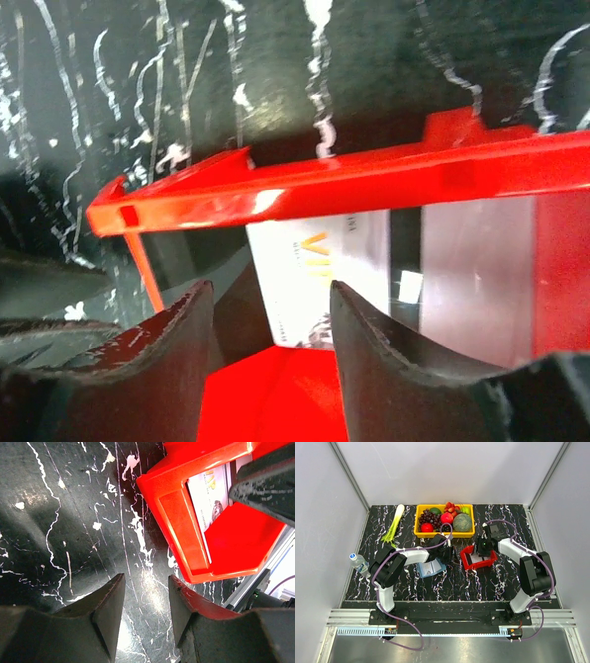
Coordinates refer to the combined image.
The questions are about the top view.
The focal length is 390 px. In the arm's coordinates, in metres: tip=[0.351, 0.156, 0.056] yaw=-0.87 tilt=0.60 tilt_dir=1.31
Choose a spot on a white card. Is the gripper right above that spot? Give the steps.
White card: at (318, 276)
Where the gripper would land: (301, 256)
Gap right in the image ~ 0.009 m
Gap up in the image ~ -0.009 m
Image right, in the arm's axes = (cos(yaw), sin(yaw)) = (cos(-0.87), sin(-0.87)) = (0.645, -0.764)
Image up, in the arm's axes = (-sin(yaw), cos(yaw)) = (0.764, 0.645)
Move = gap right * image right + gap up * image up = 0.009 * (0.645, -0.764) + (-0.009) * (0.764, 0.645) = (-0.001, -0.013) m
New position = tip + move = (0.351, 0.156) + (-0.001, -0.013) = (0.350, 0.143) m
Length of the move = sqrt((-0.001)**2 + (-0.013)**2) = 0.013 m
Lined up (within 0.02 m)? 0.013 < 0.02, so yes
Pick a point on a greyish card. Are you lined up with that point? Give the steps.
Greyish card: at (471, 262)
Where the gripper would land: (301, 256)
Gap right in the image ~ 0.071 m
Gap up in the image ~ 0.005 m
Image right, in the arm's axes = (cos(yaw), sin(yaw)) = (cos(-0.87), sin(-0.87)) = (0.645, -0.764)
Image up, in the arm's axes = (-sin(yaw), cos(yaw)) = (0.764, 0.645)
Move = gap right * image right + gap up * image up = 0.071 * (0.645, -0.764) + 0.005 * (0.764, 0.645) = (0.050, -0.051) m
New position = tip + move = (0.351, 0.156) + (0.050, -0.051) = (0.401, 0.105) m
Length of the move = sqrt(0.050**2 + (-0.051)**2) = 0.071 m
Lined up (within 0.02 m)? 0.071 >= 0.02, so no
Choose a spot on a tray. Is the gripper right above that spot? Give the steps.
Tray: at (372, 178)
Where the gripper would land: (301, 256)
Gap right in the image ~ 0.039 m
Gap up in the image ~ 0.054 m
Image right, in the arm's axes = (cos(yaw), sin(yaw)) = (cos(-0.87), sin(-0.87)) = (0.645, -0.764)
Image up, in the arm's axes = (-sin(yaw), cos(yaw)) = (0.764, 0.645)
Move = gap right * image right + gap up * image up = 0.039 * (0.645, -0.764) + 0.054 * (0.764, 0.645) = (0.066, 0.005) m
New position = tip + move = (0.351, 0.156) + (0.066, 0.005) = (0.417, 0.161) m
Length of the move = sqrt(0.066**2 + 0.005**2) = 0.066 m
Lined up (within 0.02 m)? 0.066 >= 0.02, so no
